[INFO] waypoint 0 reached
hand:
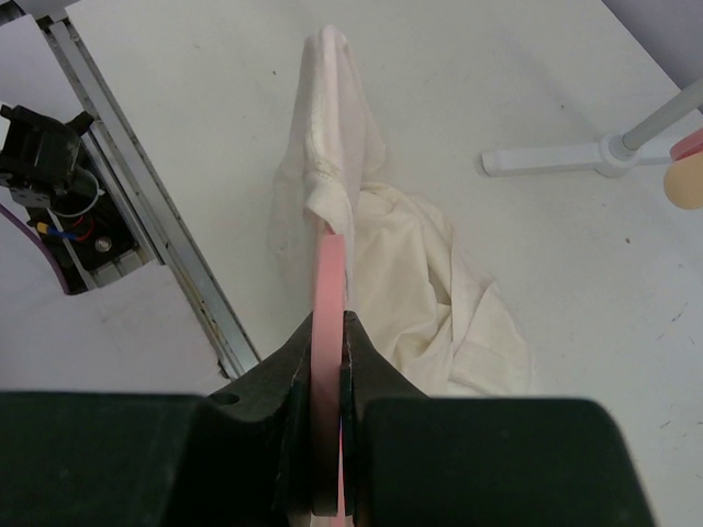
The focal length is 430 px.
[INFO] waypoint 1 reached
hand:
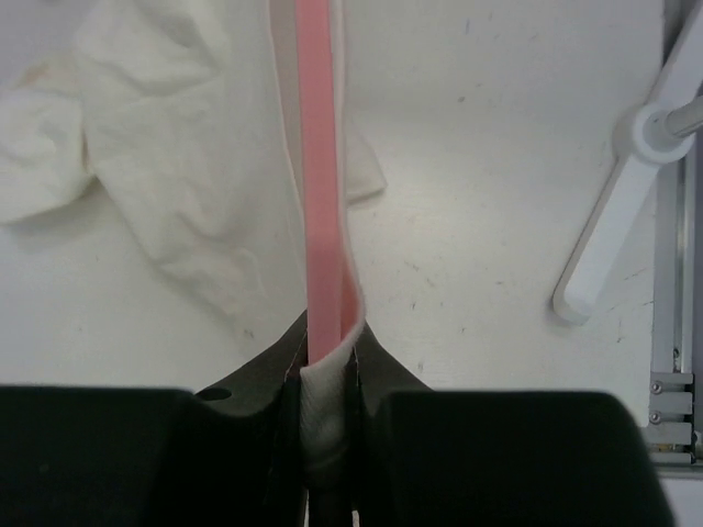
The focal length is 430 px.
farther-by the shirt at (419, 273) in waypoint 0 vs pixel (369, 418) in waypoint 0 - 507 mm.
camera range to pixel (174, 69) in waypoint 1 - 363 mm.
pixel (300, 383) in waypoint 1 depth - 93 mm.
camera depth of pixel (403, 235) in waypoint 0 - 551 mm.
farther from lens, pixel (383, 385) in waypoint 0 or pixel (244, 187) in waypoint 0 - Pixel (244, 187) in waypoint 0.
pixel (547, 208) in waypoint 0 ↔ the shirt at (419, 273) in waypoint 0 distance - 198 mm.
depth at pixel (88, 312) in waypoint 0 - 520 mm.
